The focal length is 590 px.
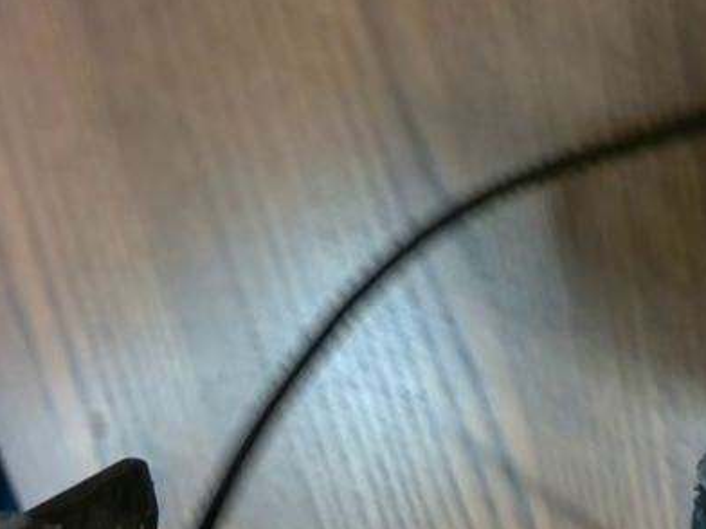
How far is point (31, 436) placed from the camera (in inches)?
11.24

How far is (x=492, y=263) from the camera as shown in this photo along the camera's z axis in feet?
0.50

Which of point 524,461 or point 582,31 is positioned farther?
point 524,461

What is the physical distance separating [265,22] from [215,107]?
0.103 ft

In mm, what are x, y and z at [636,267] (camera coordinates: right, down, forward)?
(68, 1, 133)

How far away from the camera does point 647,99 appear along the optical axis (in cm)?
12.5

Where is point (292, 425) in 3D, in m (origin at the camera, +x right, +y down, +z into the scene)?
(-0.020, 0.055, 0.202)

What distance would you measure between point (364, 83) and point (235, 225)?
6.5 centimetres

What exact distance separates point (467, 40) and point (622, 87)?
0.04 m

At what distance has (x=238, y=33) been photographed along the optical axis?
18.0 cm

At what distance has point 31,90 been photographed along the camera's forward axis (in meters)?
0.23

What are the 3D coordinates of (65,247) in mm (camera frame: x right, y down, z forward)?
(-110, -6, 242)

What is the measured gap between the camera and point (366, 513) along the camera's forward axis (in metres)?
0.19

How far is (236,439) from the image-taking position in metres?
0.22

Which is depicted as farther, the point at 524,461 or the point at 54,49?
the point at 54,49

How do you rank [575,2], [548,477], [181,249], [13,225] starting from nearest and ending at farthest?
[575,2] → [548,477] → [181,249] → [13,225]

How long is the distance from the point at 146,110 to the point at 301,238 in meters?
0.07

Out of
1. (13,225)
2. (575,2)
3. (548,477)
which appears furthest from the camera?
(13,225)

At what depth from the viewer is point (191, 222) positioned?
20.6 centimetres

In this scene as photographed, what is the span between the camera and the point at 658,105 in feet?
0.41

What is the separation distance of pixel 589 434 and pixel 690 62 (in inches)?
3.73

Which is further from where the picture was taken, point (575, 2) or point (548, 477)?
point (548, 477)

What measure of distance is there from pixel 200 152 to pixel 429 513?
137 mm
